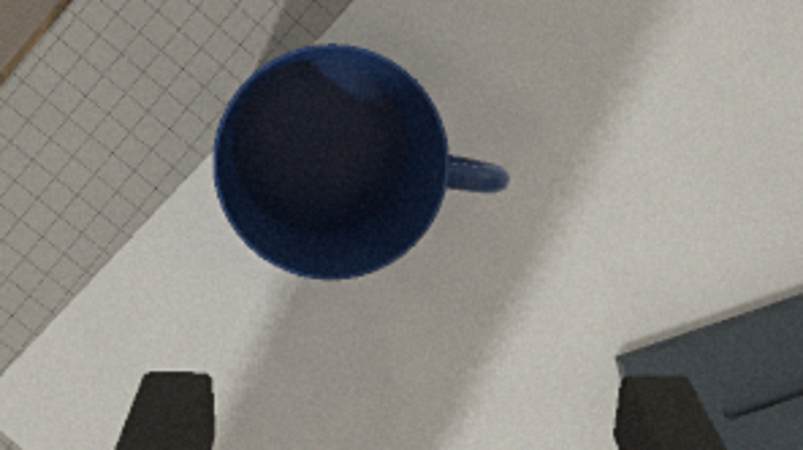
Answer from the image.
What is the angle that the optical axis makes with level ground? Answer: 79°
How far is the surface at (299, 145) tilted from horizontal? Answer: 0°
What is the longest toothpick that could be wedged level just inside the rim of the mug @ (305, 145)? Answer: 7.9 centimeters
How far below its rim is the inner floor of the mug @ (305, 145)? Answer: 9.5 centimeters
